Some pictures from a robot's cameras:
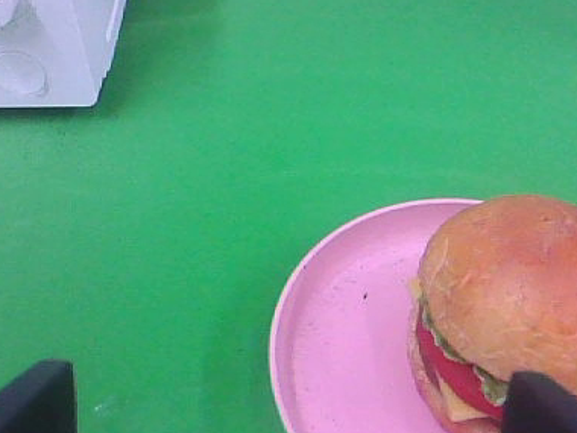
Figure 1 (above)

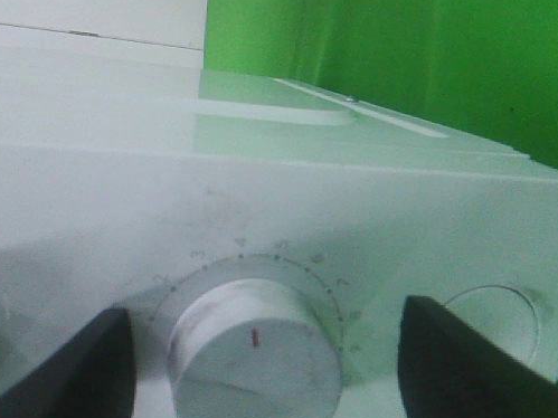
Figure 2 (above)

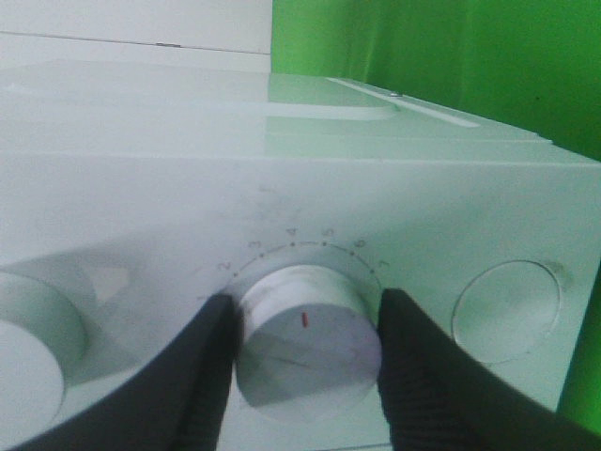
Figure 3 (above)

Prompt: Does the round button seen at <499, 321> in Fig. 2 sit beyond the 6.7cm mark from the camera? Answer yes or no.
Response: yes

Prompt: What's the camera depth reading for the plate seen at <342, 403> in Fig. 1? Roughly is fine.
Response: approx. 39cm

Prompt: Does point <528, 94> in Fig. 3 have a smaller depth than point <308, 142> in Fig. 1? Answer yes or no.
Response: yes

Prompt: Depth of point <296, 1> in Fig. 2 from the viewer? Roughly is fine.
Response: approx. 43cm

